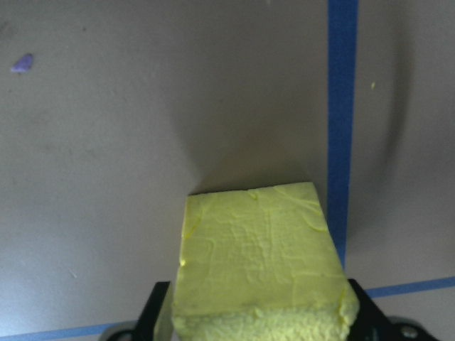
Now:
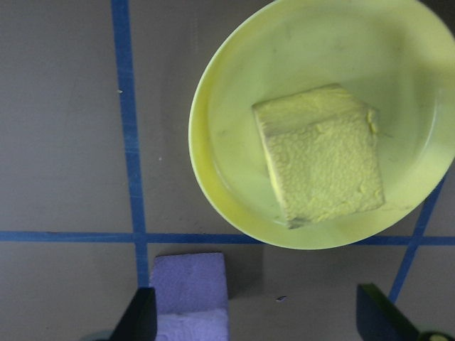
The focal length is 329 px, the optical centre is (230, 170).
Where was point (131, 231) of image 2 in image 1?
out of view
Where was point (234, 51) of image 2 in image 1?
out of view
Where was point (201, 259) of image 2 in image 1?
out of view
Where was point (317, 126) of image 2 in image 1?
moved
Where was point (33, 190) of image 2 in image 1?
out of view
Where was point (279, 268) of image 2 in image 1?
out of view
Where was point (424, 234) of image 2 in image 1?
out of view
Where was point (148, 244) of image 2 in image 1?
out of view
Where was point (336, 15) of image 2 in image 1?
out of view
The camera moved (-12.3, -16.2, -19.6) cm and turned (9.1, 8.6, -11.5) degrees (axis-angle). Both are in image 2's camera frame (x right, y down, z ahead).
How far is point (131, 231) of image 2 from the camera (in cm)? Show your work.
In image 1: out of view, so can't triangulate
Depth by eye: about 26.7 cm
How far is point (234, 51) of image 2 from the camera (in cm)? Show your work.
In image 1: out of view, so can't triangulate
Depth by eye: about 20.5 cm
